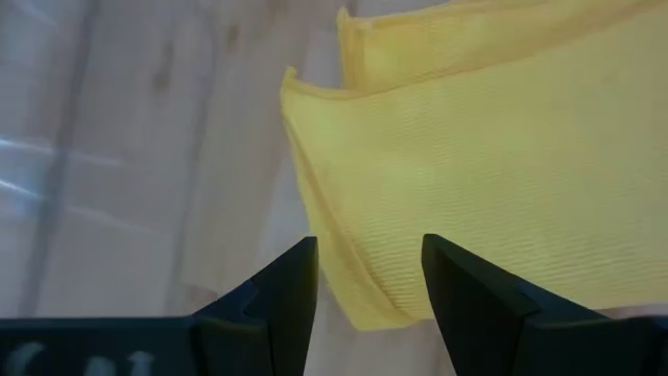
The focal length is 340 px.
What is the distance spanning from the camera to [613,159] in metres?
0.140

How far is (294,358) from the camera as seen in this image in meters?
0.074

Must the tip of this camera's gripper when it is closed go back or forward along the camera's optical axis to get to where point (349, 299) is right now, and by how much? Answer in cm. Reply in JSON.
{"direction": "forward", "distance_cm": 2.8}

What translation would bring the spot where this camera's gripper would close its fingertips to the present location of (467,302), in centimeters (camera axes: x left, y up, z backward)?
(-1.9, -0.6, 3.4)

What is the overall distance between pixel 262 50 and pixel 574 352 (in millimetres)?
183

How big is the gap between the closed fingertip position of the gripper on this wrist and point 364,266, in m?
0.027

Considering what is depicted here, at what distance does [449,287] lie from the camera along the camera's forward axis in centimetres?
8.4

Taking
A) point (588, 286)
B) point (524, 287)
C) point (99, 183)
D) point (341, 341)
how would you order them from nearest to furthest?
point (524, 287)
point (588, 286)
point (341, 341)
point (99, 183)

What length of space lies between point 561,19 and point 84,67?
25.0cm

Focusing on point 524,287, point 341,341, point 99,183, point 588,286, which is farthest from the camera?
point 99,183

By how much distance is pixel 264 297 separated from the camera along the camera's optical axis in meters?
0.066

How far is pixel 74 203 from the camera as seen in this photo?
0.185 meters

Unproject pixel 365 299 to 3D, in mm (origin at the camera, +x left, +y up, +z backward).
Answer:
(-11, -43, -135)

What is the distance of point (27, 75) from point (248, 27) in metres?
0.135

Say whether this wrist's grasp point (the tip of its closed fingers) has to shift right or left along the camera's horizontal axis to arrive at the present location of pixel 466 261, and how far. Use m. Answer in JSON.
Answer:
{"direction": "right", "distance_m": 0.022}

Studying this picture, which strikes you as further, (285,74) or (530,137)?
(285,74)

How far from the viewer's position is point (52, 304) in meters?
0.180

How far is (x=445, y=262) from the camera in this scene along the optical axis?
0.086 meters

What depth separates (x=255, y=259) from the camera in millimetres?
171

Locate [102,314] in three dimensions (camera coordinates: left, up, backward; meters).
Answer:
(0.124, -0.065, -0.177)

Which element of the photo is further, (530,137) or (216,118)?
(216,118)

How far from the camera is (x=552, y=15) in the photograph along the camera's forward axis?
151mm

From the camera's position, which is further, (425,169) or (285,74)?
(285,74)

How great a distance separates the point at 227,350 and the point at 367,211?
0.104 meters

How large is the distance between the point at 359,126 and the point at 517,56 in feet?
0.256

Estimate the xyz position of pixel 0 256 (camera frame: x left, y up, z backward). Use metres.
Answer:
(0.187, -0.036, -0.186)

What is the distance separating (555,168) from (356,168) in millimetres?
84
